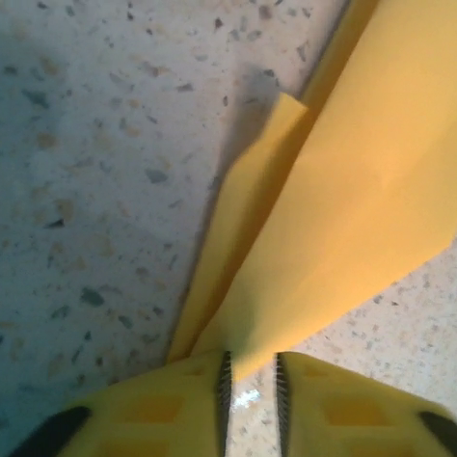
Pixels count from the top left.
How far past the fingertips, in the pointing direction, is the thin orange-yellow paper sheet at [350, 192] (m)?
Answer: Roughly 0.033m.
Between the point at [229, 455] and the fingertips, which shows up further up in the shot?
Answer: The fingertips.
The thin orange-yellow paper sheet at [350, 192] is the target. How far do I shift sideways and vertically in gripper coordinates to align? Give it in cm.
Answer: Right: 2.7cm; up: 3.4cm.
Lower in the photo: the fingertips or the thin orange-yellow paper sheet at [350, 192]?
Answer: The fingertips.
